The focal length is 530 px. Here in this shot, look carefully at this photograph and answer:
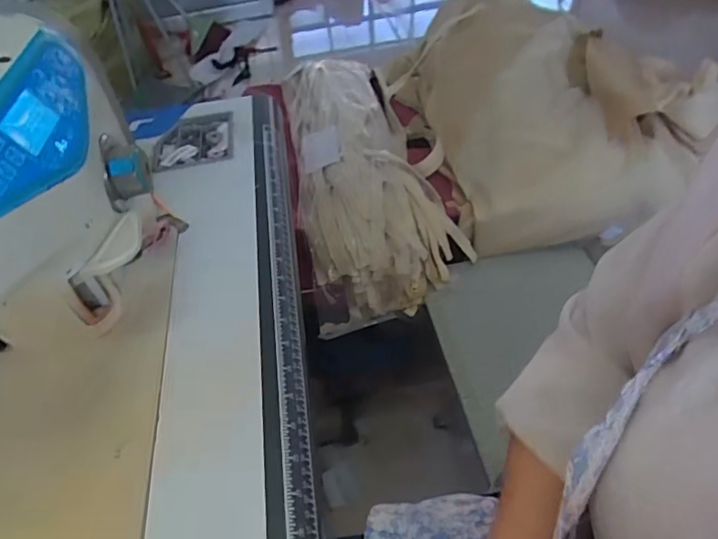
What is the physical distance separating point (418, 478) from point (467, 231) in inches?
23.20

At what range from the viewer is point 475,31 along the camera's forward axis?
3.353 feet

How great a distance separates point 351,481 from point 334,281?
53.7 cm

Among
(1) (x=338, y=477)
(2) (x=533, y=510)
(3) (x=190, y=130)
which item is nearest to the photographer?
(2) (x=533, y=510)

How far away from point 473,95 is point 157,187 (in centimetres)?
67.7

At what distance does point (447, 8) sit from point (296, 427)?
0.963 m

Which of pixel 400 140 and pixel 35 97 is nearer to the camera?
pixel 35 97

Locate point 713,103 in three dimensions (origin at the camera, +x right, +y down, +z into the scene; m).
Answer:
(0.534, -0.250, 0.800)

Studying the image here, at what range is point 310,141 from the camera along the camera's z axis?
941 millimetres

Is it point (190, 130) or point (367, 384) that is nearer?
point (190, 130)

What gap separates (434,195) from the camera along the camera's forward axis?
2.905 ft

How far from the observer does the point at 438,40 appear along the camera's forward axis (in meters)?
1.040

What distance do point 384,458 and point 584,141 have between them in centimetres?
75.6

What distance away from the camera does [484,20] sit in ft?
3.379

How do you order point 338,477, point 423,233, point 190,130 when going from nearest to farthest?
point 190,130 → point 423,233 → point 338,477

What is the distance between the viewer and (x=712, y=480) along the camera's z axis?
0.214 meters

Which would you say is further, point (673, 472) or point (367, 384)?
point (367, 384)

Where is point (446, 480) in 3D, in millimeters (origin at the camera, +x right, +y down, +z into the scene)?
(190, 460, 1155)

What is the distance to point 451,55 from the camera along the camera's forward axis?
1.023 m

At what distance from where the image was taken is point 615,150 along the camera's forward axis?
81.6 centimetres

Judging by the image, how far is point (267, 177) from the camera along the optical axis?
0.627 metres

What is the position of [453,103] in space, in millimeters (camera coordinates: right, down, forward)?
(183, -322, 1031)

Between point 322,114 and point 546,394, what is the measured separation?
2.475ft
